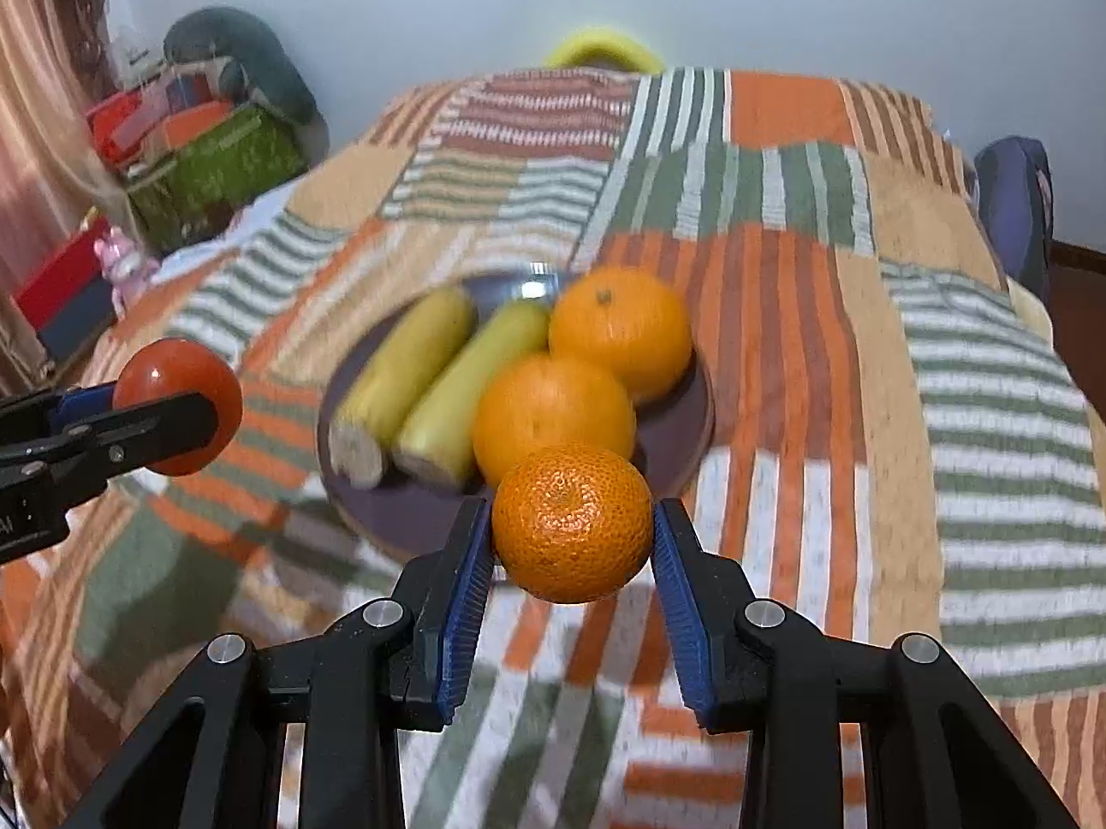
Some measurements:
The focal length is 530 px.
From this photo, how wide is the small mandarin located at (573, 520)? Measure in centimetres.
3.4 centimetres.

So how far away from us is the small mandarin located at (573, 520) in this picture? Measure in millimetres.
105 millimetres.

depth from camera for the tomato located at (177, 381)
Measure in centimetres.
13.7 centimetres.

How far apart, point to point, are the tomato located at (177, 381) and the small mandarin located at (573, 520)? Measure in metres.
0.134 metres.

